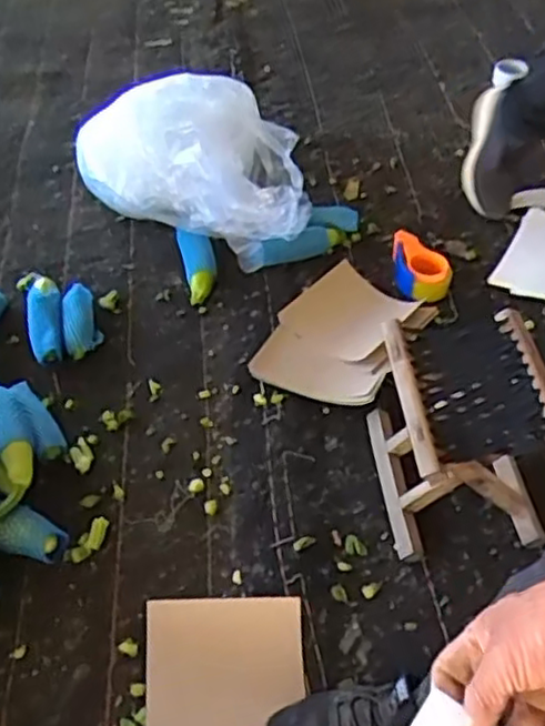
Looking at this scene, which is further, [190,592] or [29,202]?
[29,202]

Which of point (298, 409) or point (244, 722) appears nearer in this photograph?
point (244, 722)

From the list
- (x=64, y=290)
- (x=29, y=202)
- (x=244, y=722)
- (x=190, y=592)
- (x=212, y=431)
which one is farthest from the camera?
(x=29, y=202)

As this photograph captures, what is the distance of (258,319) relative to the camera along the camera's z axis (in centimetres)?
137.8

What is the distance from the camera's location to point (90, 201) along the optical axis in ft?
5.011

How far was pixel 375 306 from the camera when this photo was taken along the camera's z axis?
54.12 inches

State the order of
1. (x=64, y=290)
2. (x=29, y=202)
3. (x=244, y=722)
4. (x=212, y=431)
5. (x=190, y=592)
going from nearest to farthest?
1. (x=244, y=722)
2. (x=190, y=592)
3. (x=212, y=431)
4. (x=64, y=290)
5. (x=29, y=202)

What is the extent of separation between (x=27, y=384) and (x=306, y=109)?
831 millimetres

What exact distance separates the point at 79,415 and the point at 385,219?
705 millimetres

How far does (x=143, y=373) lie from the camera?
1.316 m

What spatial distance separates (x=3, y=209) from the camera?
5.098ft

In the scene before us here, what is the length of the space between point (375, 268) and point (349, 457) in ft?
1.331

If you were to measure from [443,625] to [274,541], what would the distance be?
265 mm

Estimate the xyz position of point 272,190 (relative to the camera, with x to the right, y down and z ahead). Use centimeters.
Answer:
(0.0, -31.4, 139.7)

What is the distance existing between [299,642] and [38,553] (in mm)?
394

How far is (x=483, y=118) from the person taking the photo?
1.450 meters

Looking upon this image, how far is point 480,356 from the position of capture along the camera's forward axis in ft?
3.453

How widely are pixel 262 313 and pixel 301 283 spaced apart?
0.097 meters

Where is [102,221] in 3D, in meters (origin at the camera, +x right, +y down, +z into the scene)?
(-0.336, -0.280, 1.519)

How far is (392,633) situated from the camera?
3.401ft

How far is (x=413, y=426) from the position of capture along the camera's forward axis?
38.92 inches

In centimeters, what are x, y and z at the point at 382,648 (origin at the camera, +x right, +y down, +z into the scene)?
(14.8, 38.6, 102.2)

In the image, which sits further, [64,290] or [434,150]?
[434,150]
